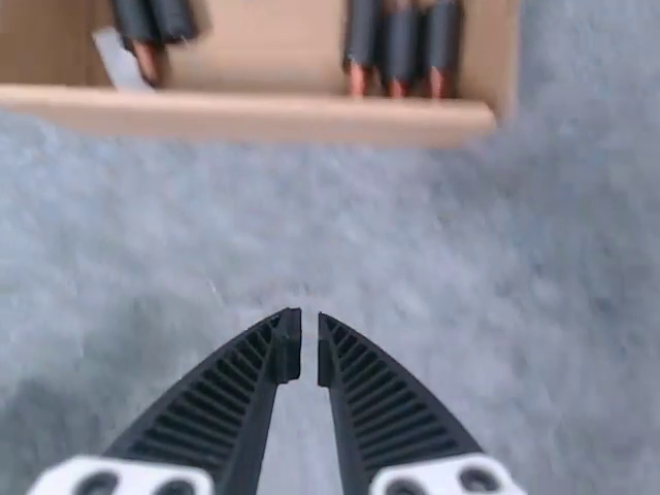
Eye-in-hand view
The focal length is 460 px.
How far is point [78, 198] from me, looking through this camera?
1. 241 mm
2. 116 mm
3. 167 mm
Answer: 1
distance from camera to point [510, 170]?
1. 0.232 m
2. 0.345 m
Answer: 1
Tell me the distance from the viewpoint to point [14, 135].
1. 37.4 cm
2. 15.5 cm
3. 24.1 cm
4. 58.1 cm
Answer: 3
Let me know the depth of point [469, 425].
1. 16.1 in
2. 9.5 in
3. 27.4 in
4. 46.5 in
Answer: 2
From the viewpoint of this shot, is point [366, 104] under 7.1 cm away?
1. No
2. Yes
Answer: 1
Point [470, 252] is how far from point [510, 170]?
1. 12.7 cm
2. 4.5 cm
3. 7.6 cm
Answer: 2
